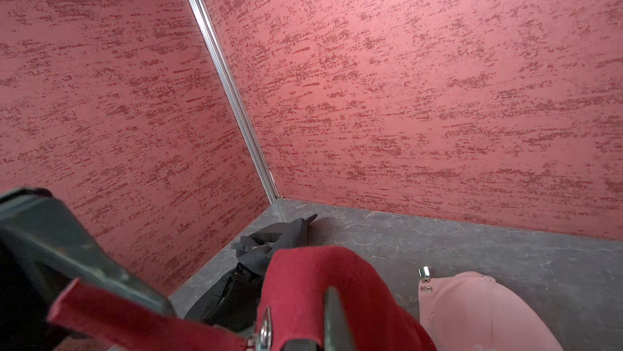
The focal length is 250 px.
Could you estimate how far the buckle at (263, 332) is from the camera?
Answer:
Around 0.076 m.
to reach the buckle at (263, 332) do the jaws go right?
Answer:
Nope
